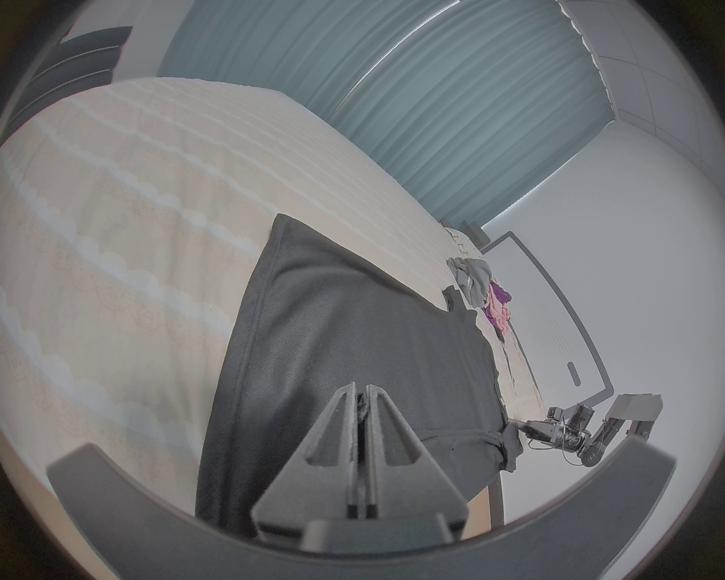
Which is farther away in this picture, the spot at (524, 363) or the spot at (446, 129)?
spot at (446, 129)

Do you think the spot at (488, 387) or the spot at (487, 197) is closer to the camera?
spot at (488, 387)

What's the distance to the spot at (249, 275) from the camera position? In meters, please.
0.150

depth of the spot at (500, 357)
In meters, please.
0.606

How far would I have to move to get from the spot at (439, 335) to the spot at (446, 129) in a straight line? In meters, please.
1.640

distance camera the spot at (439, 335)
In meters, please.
0.334

